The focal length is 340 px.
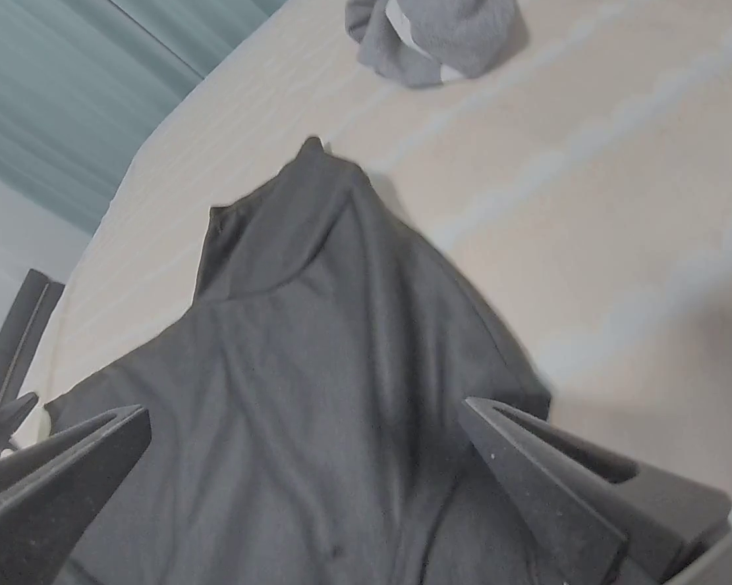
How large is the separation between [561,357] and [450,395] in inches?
1.74

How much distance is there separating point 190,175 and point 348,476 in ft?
1.643

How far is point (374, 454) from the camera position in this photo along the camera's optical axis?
14.0 cm

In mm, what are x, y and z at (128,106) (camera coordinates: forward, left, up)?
(1184, 1083, 848)

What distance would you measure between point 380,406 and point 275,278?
0.115 m

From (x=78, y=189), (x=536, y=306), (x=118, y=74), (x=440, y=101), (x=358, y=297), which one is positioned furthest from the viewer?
(x=78, y=189)

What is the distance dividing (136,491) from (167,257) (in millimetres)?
266

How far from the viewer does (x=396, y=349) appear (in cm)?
15.3

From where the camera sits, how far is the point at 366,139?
242 millimetres

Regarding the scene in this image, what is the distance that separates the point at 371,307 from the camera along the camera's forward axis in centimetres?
16.6

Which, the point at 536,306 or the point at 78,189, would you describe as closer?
the point at 536,306

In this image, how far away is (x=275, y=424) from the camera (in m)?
0.173

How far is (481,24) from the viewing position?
0.171m

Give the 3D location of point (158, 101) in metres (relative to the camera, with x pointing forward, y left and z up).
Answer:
(1.199, 0.919, 0.857)

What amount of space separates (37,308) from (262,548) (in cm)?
243.2

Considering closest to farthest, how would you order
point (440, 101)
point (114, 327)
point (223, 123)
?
point (440, 101) < point (114, 327) < point (223, 123)

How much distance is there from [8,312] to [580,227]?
257.3 cm

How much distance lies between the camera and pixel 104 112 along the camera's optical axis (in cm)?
117.0

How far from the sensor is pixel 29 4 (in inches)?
24.49

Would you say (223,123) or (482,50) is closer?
(482,50)

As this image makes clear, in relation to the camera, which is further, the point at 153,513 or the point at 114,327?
the point at 114,327

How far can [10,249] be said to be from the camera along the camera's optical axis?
4.784ft

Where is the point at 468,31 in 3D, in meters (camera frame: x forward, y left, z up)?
(0.174, -0.071, 0.156)
